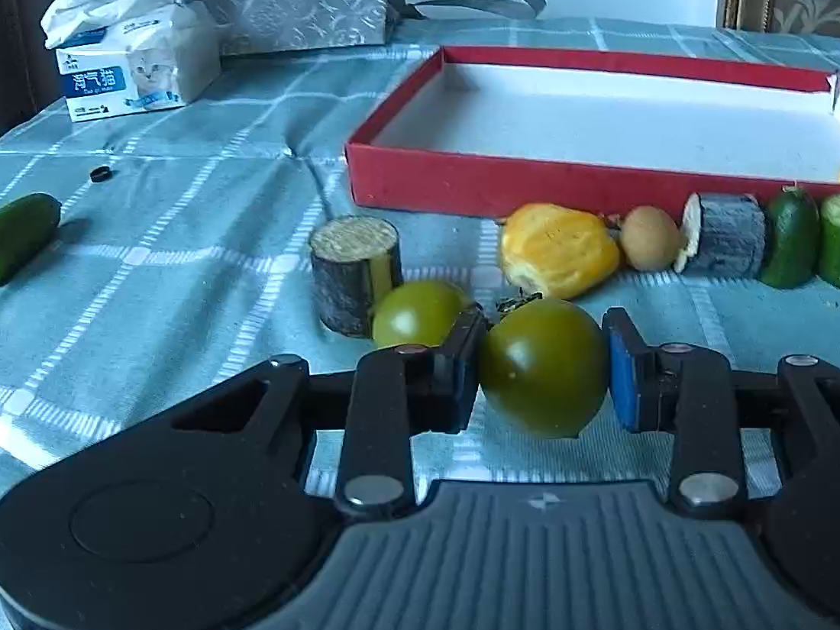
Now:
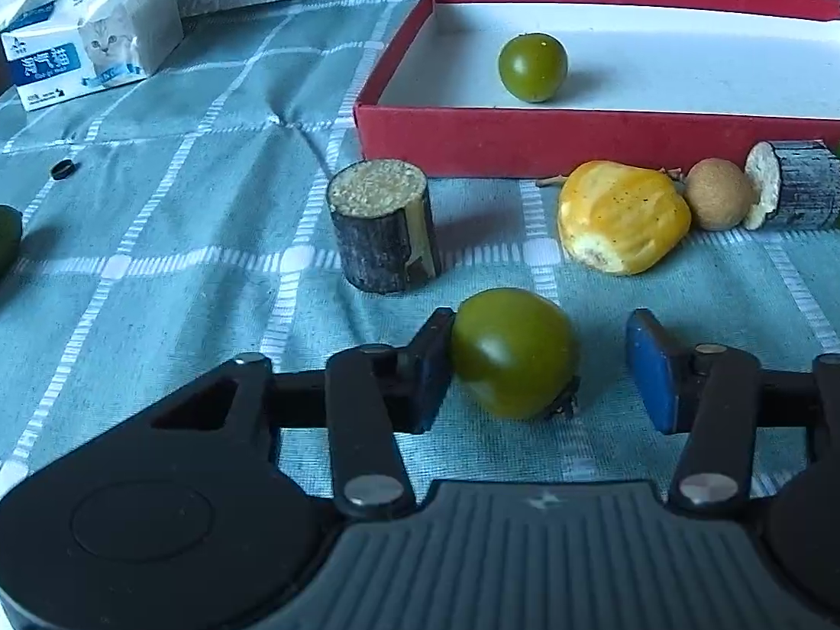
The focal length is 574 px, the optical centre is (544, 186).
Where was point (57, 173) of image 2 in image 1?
[95, 176]
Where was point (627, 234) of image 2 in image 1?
[553, 265]
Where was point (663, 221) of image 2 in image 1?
[590, 256]
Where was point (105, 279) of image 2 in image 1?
[126, 264]
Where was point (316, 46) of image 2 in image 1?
[336, 93]
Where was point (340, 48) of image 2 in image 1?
[356, 96]
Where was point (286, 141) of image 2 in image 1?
[294, 170]
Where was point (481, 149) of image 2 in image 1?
[449, 188]
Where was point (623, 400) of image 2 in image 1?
hidden
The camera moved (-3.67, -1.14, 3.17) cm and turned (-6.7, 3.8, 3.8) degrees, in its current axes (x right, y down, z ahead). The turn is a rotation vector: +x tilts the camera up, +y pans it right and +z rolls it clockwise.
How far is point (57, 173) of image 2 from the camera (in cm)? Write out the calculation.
Same point in image 1: (95, 176)
Lens distortion: too large to triangulate
Depth ≈ 23.0 cm
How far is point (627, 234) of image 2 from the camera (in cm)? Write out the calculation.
Same point in image 1: (553, 265)
Lens distortion: small
Corrected for the turn = (553, 265) rotated by (6.7, -3.8, -3.8) degrees = (518, 198)
Shift in x = 518 - 627 = -109 px
Pixels from centre = 518 - 544 = -26 px
Depth = (focal length * move right - pixels from centre * move ahead) / shift = (574 * (-3.67) - (-26) * 3.17) / (-109) = (-2106.58 - (-82.42)) / (-109) = -2024.16 / (-109) = 18.6 cm
